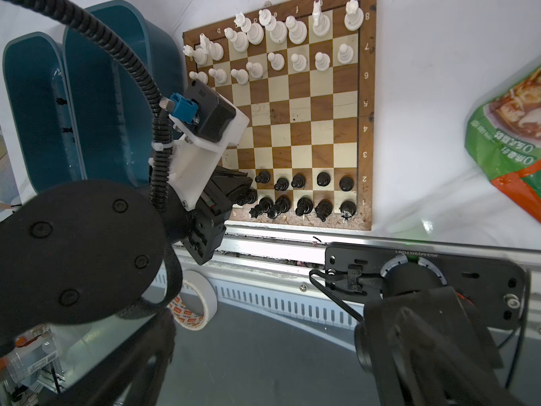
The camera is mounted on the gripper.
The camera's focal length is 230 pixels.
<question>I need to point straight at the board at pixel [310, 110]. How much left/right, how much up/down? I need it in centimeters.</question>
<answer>right by 3.4 centimeters, up by 4.9 centimeters</answer>
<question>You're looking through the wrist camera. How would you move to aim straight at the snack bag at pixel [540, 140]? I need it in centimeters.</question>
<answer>right by 22.4 centimeters, up by 3.7 centimeters</answer>
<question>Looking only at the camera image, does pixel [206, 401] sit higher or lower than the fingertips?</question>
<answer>lower</answer>
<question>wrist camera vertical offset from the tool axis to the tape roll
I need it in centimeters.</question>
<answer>down by 28.2 centimeters</answer>
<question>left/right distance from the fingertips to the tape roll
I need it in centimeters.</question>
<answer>left by 15.6 centimeters</answer>
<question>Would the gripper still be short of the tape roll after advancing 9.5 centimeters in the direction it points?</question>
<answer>yes</answer>
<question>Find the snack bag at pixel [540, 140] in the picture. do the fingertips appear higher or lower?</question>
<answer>lower</answer>
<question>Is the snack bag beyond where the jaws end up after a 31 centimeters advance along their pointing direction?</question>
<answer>no</answer>
